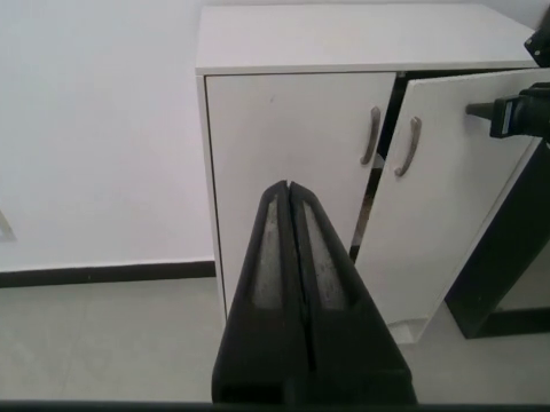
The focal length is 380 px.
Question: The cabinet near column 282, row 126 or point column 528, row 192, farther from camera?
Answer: point column 528, row 192

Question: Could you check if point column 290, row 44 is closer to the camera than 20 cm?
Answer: no

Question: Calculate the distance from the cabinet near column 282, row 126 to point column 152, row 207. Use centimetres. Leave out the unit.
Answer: 52.8

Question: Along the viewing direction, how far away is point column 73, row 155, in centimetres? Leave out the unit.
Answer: 76.8

